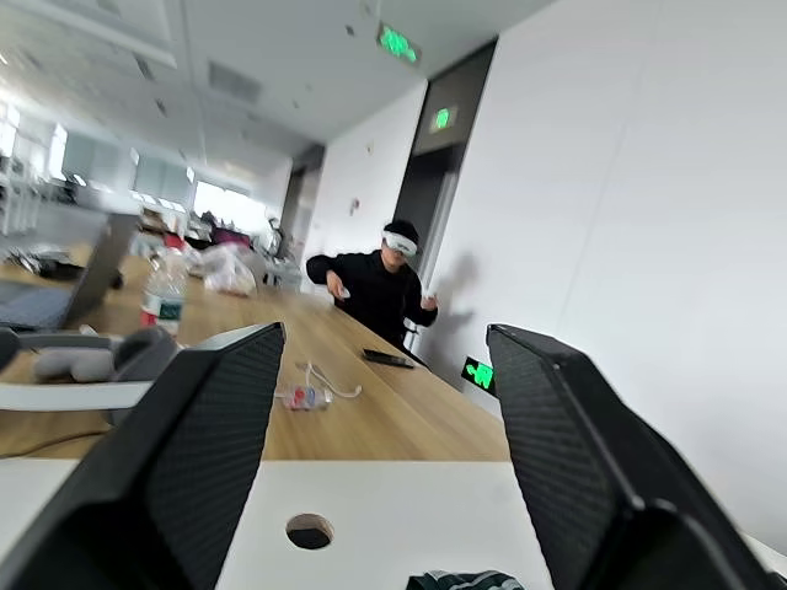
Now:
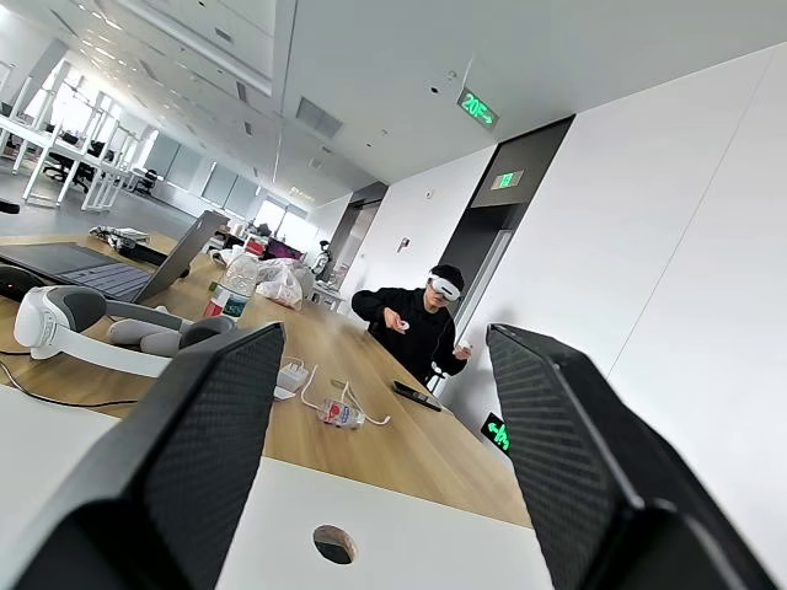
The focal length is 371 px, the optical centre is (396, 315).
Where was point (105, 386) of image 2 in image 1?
[35, 428]
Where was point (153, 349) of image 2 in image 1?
[85, 376]
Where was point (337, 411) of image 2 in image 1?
[302, 394]
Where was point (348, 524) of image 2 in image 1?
[323, 506]
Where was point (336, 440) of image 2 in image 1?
[305, 424]
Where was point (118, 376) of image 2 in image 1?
[48, 416]
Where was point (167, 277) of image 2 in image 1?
[91, 293]
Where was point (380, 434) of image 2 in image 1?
[352, 407]
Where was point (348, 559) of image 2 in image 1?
[326, 540]
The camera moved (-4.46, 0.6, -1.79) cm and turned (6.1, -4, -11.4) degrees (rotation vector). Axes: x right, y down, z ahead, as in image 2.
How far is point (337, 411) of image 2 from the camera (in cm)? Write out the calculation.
Match in image 1: (302, 394)
Lens distortion: small
With the camera's turn undone = (302, 394) rotated by (-6.1, 4, 11.4) degrees = (309, 416)
Parallax in x = 309 - 337 = -28 px
Pixels from centre = 309 - 396 = -87 px
Depth = (focal length * move right - pixels from centre * move ahead) / parallax = (371 * (-4.46) - (-87) * (-1.79)) / (-28) = (-1654.66 - 155.73) / (-28) = -1810.39 / (-28) = 64.7 cm
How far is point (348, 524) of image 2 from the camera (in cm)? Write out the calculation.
Match in image 1: (323, 506)
Lens distortion: small
With the camera's turn undone = (323, 506) rotated by (-6.1, 4, 11.4) degrees = (304, 538)
Parallax in x = 304 - 348 = -44 px
Pixels from centre = 304 - 396 = -92 px
Depth = (focal length * move right - pixels from centre * move ahead) / parallax = (371 * (-4.46) - (-92) * (-1.79)) / (-44) = (-1654.66 - 164.68) / (-44) = -1819.34 / (-44) = 41.3 cm
